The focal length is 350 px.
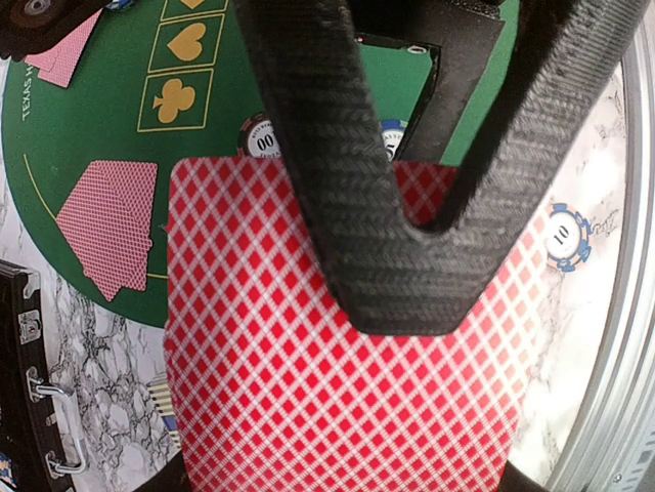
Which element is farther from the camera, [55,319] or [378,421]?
[55,319]

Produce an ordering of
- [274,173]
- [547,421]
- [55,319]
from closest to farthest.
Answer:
[274,173] < [547,421] < [55,319]

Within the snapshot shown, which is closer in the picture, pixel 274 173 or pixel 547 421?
pixel 274 173

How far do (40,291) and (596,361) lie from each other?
0.455m

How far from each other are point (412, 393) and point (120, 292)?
0.236m

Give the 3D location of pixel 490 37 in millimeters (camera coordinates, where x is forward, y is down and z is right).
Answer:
(77, -60, 44)

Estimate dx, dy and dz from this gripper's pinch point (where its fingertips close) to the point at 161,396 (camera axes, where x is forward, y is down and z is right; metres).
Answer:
(0.109, 0.044, -0.119)

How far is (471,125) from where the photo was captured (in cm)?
17.8

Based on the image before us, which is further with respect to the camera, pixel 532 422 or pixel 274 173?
pixel 532 422

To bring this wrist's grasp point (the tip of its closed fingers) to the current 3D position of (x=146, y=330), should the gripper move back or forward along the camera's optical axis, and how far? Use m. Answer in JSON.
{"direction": "forward", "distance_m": 0.127}

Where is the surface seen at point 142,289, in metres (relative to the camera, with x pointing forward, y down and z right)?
(0.214, 0.025, -0.133)

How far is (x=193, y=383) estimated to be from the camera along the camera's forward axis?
55mm

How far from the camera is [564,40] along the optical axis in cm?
3.0

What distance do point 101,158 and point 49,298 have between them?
0.437 ft

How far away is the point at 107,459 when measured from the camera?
9.35 inches

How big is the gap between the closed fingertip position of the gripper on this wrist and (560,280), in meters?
0.182

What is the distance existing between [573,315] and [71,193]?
381mm

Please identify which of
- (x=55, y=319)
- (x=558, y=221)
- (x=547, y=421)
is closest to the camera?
(x=558, y=221)

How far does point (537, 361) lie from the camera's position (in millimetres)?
199

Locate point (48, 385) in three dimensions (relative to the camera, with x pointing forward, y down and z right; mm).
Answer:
(215, 116, -250)

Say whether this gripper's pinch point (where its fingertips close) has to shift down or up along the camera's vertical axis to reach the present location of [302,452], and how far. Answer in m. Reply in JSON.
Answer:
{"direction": "up", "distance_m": 0.018}

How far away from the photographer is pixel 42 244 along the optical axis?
22.2cm

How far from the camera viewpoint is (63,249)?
0.220 m

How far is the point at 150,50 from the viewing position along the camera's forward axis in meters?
0.201

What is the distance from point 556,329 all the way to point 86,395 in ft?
1.234

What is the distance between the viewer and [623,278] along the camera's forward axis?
0.619 ft
